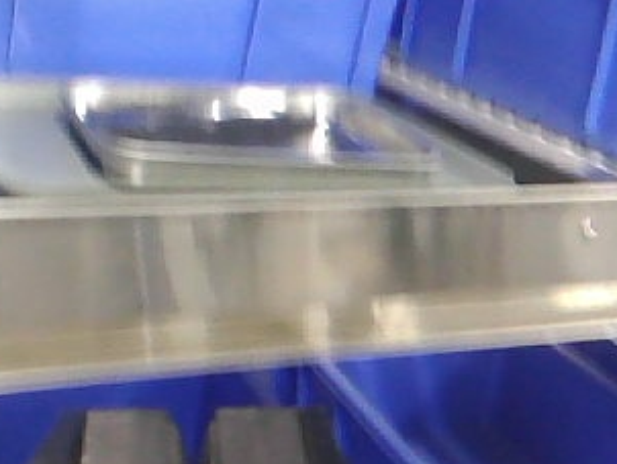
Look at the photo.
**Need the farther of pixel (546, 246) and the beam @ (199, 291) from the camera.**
Pixel (546, 246).

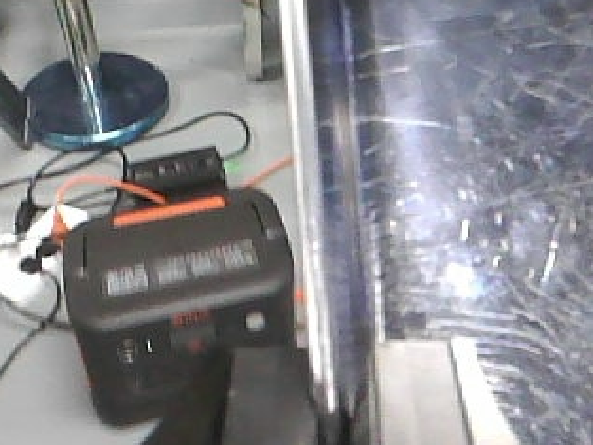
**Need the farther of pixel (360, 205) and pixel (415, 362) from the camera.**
Pixel (360, 205).

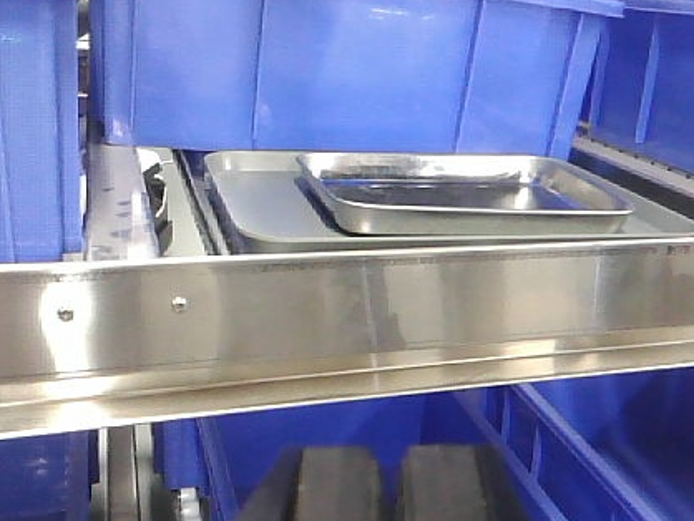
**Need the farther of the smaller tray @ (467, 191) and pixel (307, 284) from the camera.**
The smaller tray @ (467, 191).

